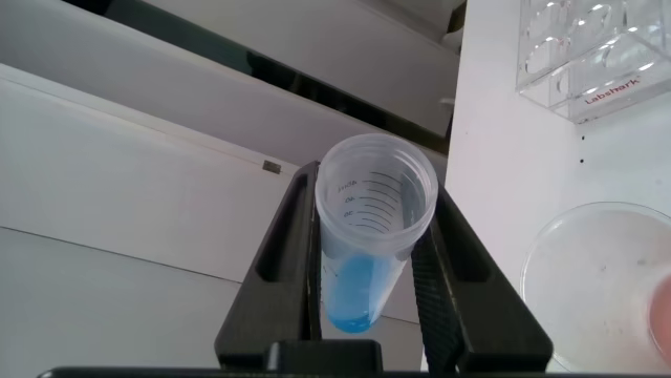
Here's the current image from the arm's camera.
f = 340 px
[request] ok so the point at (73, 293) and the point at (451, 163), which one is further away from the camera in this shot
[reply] the point at (73, 293)
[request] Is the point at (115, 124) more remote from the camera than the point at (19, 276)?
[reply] no
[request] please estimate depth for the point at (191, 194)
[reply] about 34 inches
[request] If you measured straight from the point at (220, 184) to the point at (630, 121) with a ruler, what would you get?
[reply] about 30 inches
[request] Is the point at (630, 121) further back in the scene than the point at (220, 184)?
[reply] no
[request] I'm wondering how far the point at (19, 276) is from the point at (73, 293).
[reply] about 6 inches
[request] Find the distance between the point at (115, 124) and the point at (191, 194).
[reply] about 9 inches
